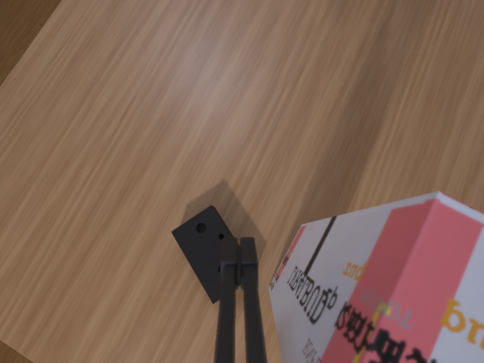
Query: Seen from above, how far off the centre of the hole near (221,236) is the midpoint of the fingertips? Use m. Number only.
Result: 0.03
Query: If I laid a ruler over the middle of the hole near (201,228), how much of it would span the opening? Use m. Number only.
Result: 0.01
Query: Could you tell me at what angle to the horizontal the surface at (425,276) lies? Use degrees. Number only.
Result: 0
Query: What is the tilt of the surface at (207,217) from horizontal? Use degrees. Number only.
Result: 0
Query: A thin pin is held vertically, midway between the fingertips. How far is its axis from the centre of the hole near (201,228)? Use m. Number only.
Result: 0.05
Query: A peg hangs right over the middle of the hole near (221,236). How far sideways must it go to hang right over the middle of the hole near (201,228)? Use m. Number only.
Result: 0.02
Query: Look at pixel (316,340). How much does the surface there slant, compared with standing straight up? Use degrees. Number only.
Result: 0
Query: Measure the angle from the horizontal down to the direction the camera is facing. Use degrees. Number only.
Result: 77
